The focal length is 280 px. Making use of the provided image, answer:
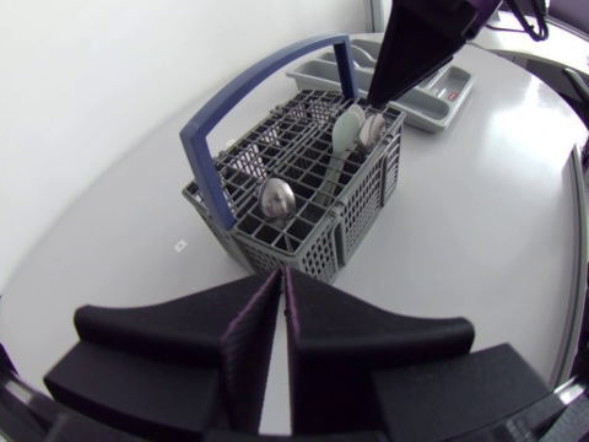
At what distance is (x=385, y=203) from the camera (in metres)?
0.351

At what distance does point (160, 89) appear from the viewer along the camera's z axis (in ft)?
1.943

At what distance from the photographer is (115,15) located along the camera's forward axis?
15.65 inches

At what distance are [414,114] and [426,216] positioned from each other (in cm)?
18.6

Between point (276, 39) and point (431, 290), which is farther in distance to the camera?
point (276, 39)

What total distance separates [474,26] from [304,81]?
0.445 metres

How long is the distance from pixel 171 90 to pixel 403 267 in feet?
2.216

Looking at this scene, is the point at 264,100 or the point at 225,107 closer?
the point at 225,107

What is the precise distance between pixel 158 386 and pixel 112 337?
1.3 centimetres

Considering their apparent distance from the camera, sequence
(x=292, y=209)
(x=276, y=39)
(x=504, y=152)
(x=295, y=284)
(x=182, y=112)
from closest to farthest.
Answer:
1. (x=295, y=284)
2. (x=292, y=209)
3. (x=504, y=152)
4. (x=182, y=112)
5. (x=276, y=39)

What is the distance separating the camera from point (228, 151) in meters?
0.288

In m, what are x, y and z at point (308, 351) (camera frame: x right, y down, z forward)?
(0.002, 0.020, 0.039)

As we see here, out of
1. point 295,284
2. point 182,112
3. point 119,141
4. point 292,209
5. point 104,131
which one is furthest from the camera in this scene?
point 182,112

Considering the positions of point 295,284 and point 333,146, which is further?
point 333,146

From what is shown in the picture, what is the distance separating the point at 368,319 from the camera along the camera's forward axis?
0.179 feet

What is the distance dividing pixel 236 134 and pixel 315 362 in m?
0.537

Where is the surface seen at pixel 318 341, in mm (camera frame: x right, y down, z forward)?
(4, 19, 40)

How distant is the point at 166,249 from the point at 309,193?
25.7cm

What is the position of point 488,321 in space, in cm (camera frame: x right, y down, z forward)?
(21.0, 11.3, 23.5)

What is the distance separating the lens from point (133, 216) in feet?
1.444

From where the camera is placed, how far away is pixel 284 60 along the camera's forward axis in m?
0.191

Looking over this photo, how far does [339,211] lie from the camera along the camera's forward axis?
21.0cm

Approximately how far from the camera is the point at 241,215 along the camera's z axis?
0.757ft
